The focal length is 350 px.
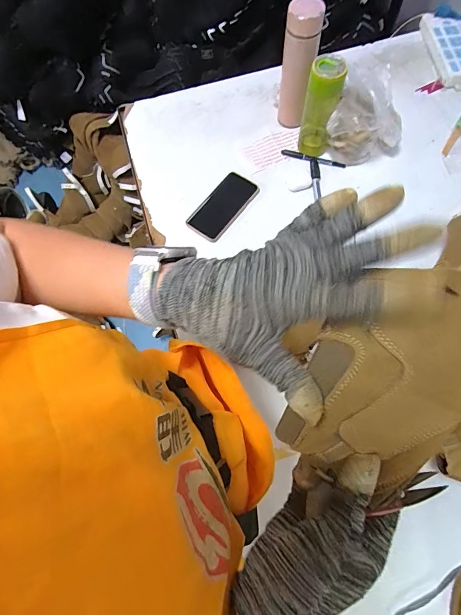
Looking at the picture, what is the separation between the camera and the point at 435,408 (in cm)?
23.2

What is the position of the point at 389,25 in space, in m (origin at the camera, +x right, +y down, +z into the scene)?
(0.606, -1.074, 1.293)

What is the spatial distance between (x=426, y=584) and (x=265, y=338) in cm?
53.4

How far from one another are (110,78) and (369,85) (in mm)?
1218

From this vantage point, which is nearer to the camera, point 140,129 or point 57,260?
point 57,260

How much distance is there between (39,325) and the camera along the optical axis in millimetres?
238

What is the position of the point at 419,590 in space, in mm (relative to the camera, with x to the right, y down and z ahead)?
(270, 404, 503)

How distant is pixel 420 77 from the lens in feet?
2.771

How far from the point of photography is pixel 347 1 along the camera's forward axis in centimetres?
147.2

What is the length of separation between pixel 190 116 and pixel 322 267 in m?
0.775

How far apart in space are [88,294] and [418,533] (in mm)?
616

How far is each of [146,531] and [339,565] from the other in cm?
12.2

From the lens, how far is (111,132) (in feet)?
4.731

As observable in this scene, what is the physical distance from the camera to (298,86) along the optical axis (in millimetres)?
718

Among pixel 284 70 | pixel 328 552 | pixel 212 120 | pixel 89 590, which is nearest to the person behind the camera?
pixel 89 590

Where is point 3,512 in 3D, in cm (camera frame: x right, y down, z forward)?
(-10.1, 9.1, 15.8)

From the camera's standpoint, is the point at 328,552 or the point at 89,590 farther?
the point at 328,552

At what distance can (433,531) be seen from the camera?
55.1 centimetres

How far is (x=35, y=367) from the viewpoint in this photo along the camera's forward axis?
0.207 m

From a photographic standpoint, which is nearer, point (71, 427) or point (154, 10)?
point (71, 427)

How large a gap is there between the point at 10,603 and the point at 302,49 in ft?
2.714

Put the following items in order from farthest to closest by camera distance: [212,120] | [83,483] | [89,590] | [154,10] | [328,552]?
[154,10]
[212,120]
[328,552]
[83,483]
[89,590]

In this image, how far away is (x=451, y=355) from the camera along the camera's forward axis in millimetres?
191
